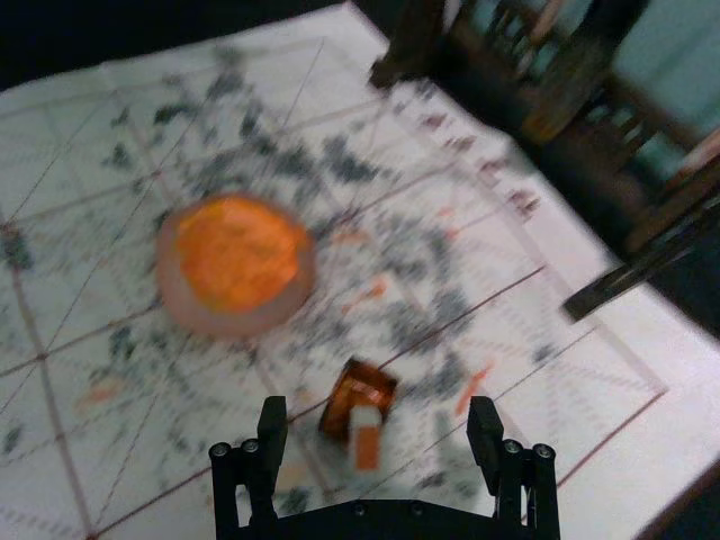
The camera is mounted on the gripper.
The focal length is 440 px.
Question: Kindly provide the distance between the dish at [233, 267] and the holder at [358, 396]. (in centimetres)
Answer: 11.7cm

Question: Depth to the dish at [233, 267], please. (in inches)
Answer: 10.4in

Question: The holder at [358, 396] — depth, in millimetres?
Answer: 193mm

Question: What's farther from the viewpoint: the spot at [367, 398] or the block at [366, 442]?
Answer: the spot at [367, 398]

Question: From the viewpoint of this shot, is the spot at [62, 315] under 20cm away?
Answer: nope

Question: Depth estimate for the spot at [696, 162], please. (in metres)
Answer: 0.218m

